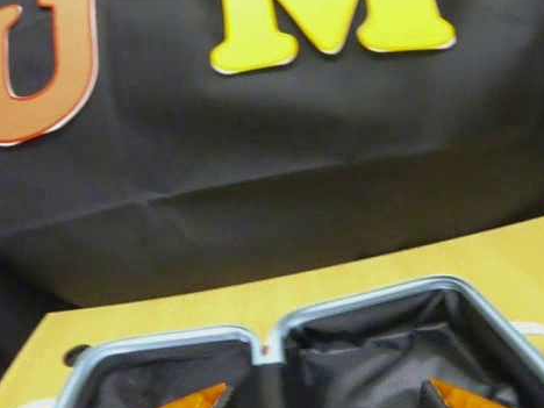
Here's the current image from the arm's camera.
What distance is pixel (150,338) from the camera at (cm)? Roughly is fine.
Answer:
36 cm
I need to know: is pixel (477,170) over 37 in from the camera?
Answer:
No
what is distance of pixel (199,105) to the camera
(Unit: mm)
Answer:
484 mm
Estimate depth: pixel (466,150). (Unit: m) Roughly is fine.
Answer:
0.51 m
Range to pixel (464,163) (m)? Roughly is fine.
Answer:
0.51 m
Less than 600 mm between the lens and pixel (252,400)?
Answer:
Yes
